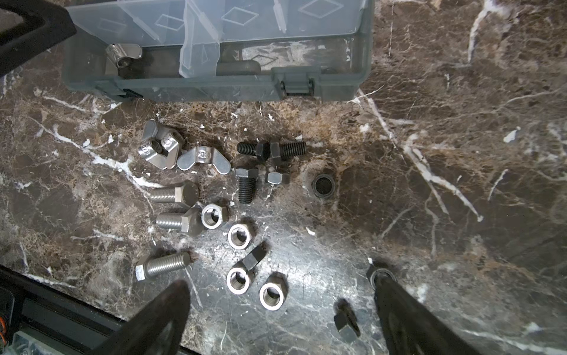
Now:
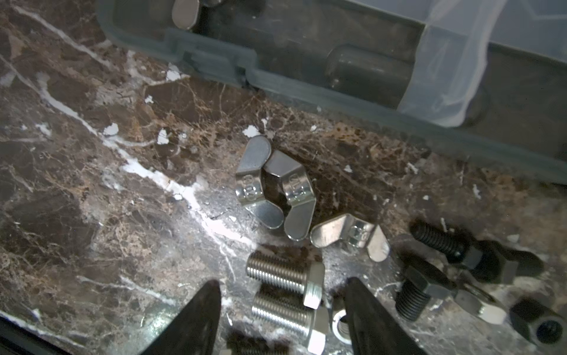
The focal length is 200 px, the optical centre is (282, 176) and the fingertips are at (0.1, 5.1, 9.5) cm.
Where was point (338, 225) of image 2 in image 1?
[193, 153]
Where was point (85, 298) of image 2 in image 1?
[75, 251]
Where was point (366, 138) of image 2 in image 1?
[207, 107]
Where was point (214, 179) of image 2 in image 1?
[136, 154]
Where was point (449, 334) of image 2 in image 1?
[281, 212]
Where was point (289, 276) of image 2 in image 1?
[170, 192]
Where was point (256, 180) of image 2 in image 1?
[147, 142]
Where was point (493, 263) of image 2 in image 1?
[269, 148]
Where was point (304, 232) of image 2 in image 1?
[174, 163]
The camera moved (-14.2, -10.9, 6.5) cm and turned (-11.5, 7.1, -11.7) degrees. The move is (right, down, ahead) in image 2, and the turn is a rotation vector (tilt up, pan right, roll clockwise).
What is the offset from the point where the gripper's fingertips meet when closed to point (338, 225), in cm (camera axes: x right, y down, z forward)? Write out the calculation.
Same point in image 1: (193, 153)
Lens distortion: small
Without the rotation = (193, 153) rotated by (11.5, -7.1, 11.7) degrees = (167, 85)
Shift in x = 167 − 338 = -171 px
Pixels from centre = 167 − 282 = -115 px
Depth = (focal length × move right − pixels from centre × move ahead) / shift = (200 × (-14.2) − (-115) × 6.5) / (-171) = (-2840 − (-747.5)) / (-171) = -2092.5 / (-171) = 12.2 cm
Right of the camera ≈ 3.5 cm
Down from the camera ≈ 2.8 cm
From the fingertips = (right, down, depth) − fingertips = (3.5, 2.8, 12.2) − (0.1, 5.1, 9.5) = (3.4, -2.3, 2.7) cm
Between the fingers? no
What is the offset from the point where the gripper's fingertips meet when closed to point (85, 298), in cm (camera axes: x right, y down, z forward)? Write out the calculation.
Same point in image 1: (75, 251)
Lens distortion: small
Without the rotation = (75, 251) rotated by (11.5, -7.1, 11.7) degrees = (17, 166)
Shift in y = 166 − 298 = -132 px
Pixels from centre = 166 − 176 = -10 px
Depth = (focal length × move down − pixels from centre × move ahead) / shift = (200 × (-10.9) − (-10) × 6.5) / (-132) = (-2180 − (-65)) / (-132) = -2115 / (-132) = 16.0 cm
Right of the camera ≈ -15.9 cm
Down from the camera ≈ 9.1 cm
From the fingertips = (right, down, depth) − fingertips = (-15.9, 9.1, 16.0) − (0.1, 5.1, 9.5) = (-16.0, 4.0, 6.5) cm
Between the fingers? no
